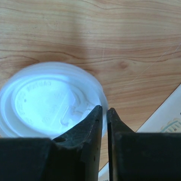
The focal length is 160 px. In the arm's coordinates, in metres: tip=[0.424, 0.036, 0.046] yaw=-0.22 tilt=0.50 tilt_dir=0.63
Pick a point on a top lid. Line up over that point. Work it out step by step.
Top lid: pixel (47, 102)
Spot straight below the gripper: (101, 102)
Error right in the picture ≈ -0.049 m
Error up in the picture ≈ 0.005 m
Picture right, in the arm's axes = (cos(yaw), sin(yaw)) = (cos(-0.22), sin(-0.22)) = (0.976, -0.218)
Picture up, in the arm's axes = (-sin(yaw), cos(yaw)) = (0.218, 0.976)
Move = error right × picture right + error up × picture up = -0.049 × (0.976, -0.218) + 0.005 × (0.218, 0.976) = (-0.047, 0.016) m
Target = tip + move = (0.424, 0.036) + (-0.047, 0.016) = (0.377, 0.052) m
Distance to move = √((-0.047)² + 0.016²) = 0.050 m
Lined up already (within 0.02 m)? 0.050 ≥ 0.02, so no
